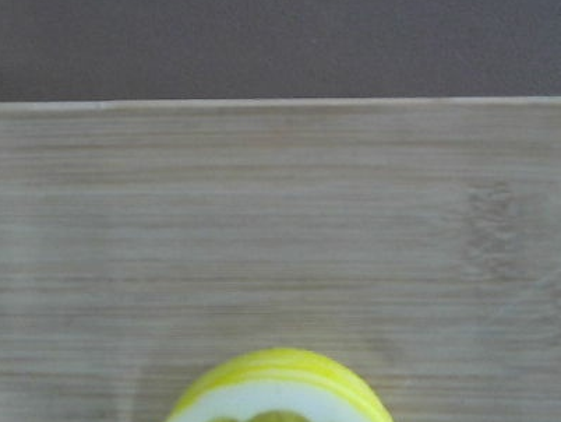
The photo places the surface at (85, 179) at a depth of 16cm.
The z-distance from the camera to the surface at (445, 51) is 17cm.
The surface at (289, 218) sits 16cm from the camera.
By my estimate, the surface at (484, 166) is 15cm from the camera.
